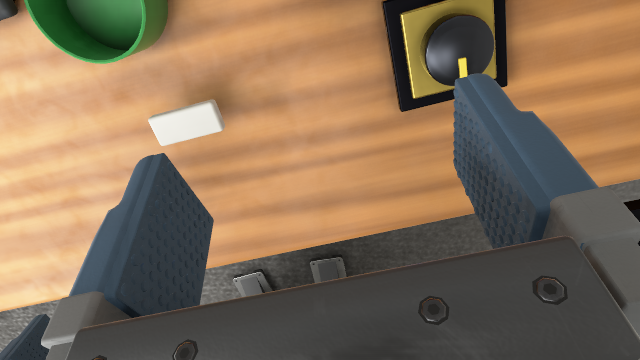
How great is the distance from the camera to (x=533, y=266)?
0.061 m

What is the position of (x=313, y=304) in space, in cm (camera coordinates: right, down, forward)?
(-0.1, 2.2, 6.6)

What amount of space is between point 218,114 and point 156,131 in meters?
0.058

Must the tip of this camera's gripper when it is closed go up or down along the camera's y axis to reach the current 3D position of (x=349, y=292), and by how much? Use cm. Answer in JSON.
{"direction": "down", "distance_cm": 2.7}

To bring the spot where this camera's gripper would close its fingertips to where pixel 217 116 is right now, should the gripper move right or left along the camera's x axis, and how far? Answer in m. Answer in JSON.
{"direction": "left", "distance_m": 0.088}

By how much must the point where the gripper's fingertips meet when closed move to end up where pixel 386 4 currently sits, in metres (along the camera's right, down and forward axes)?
(0.057, -0.140, 0.182)

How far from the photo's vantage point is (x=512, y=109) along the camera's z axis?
9.6 centimetres

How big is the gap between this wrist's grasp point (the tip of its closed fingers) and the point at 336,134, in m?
0.254

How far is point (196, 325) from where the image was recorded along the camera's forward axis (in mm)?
69

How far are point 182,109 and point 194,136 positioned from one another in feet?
0.084

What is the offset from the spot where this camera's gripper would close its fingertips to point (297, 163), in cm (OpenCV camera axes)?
(-2.3, -1.0, 26.6)

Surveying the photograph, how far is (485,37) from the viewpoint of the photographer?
293 millimetres

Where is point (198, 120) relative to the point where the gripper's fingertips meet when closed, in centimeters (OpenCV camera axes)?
(-10.5, -4.5, 19.6)

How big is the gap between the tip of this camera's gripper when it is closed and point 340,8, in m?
0.241

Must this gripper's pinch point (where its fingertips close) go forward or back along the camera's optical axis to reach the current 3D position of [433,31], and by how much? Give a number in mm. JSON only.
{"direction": "forward", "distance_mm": 165}

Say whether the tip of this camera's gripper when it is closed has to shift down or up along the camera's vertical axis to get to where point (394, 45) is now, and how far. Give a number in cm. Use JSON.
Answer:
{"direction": "up", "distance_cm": 11.1}

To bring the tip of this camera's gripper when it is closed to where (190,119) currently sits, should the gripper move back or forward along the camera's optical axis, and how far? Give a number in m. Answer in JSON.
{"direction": "forward", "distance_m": 0.195}

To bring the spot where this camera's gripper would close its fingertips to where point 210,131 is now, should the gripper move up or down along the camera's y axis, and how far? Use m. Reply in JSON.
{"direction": "up", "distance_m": 0.036}

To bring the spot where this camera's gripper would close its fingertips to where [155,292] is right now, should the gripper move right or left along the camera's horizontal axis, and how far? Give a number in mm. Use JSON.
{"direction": "left", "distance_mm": 44}
